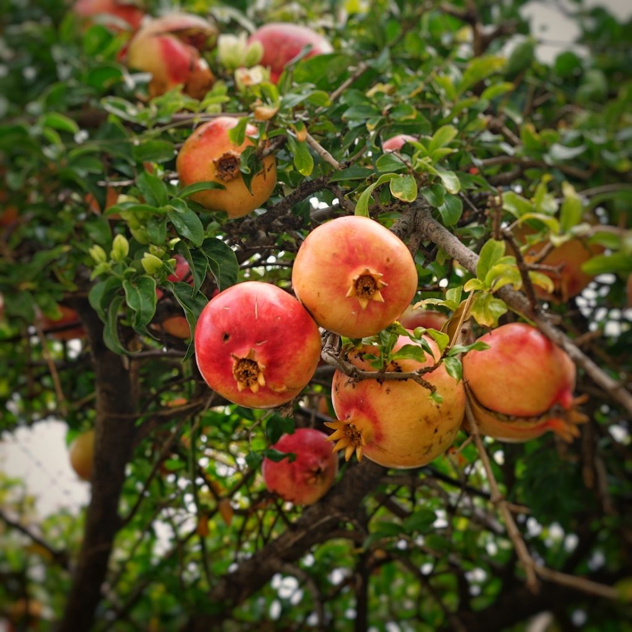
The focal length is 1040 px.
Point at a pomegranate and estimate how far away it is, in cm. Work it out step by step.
Pixel: (397, 411)
Edge pixels: (324, 424), (464, 405)
Span in the image = sqrt((464 - 324)^2 + (424 - 405)^2) = 141 px
Physical span: about 9.3 cm
Distance from the camera = focal length * physical span / span in the image = 1040 * 9.3 / 141 = 68.6 cm
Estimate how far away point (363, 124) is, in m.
0.872
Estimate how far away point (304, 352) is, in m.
0.659
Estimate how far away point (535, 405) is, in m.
0.693
